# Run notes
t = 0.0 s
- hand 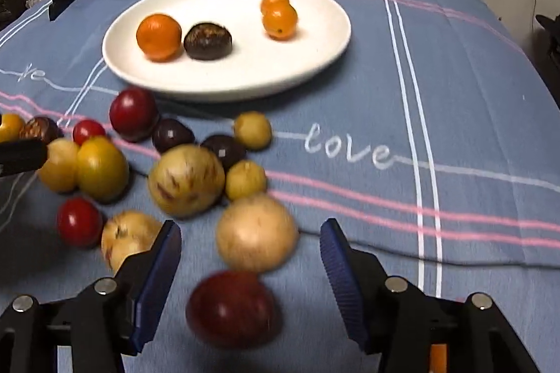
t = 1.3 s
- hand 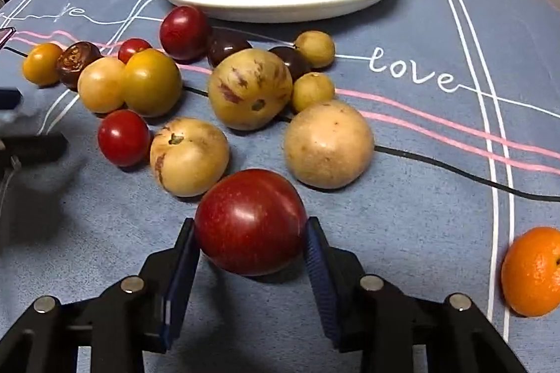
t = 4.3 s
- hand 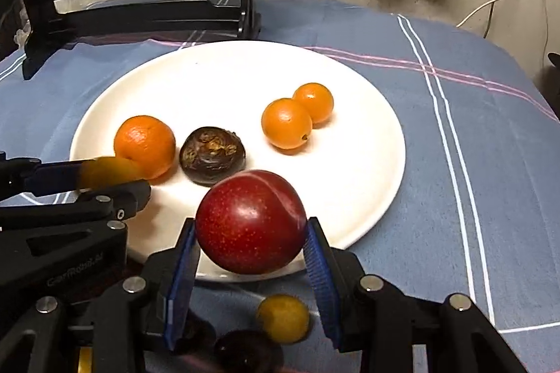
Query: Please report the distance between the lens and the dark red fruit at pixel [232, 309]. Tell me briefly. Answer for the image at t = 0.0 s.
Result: 0.119 m or so.
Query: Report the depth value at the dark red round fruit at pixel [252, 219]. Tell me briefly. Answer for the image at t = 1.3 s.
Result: Maybe 0.100 m.
